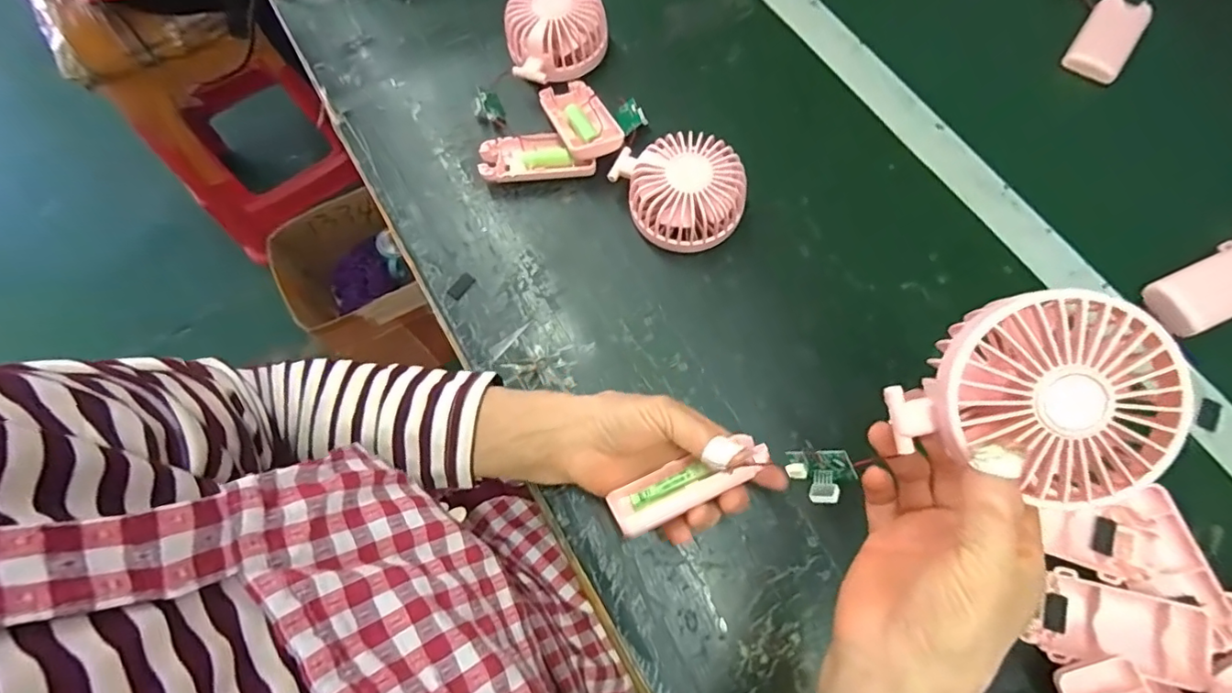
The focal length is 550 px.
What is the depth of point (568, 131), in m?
0.449
